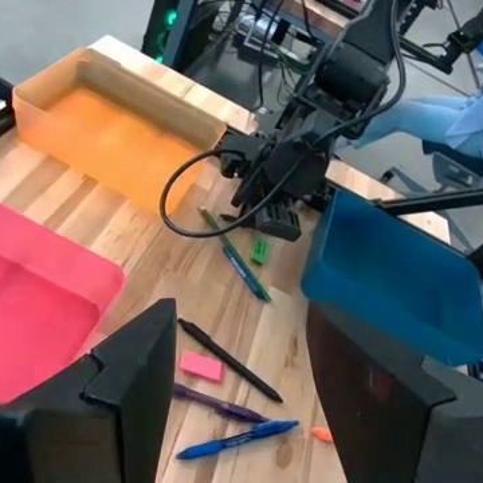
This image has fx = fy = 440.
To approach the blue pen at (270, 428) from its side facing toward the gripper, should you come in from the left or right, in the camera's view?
Left

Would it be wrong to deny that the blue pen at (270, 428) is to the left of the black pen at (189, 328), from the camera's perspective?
No

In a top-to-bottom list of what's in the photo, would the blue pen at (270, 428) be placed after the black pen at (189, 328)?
Yes

